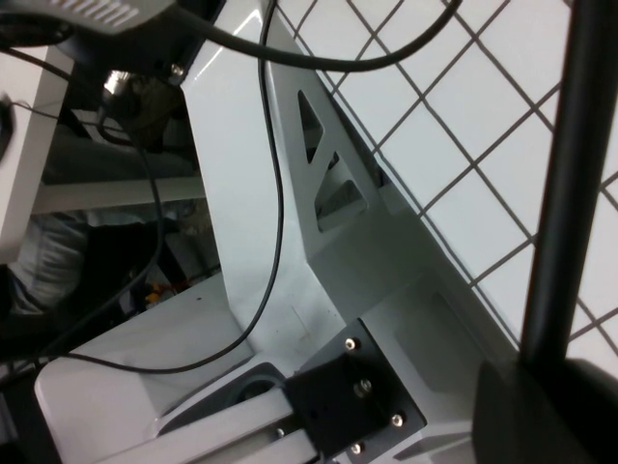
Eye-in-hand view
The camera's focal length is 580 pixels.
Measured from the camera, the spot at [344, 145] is 50.9 cm away.
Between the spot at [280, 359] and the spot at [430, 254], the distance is 19.5 cm.
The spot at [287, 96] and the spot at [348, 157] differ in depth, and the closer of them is the spot at [287, 96].
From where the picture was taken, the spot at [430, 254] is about 58.3 cm away.
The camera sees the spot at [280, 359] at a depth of 48.3 cm.
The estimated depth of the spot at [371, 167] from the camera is 55.7 cm.
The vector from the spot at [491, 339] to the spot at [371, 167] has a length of 19.2 cm.
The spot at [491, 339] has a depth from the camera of 53.1 cm.
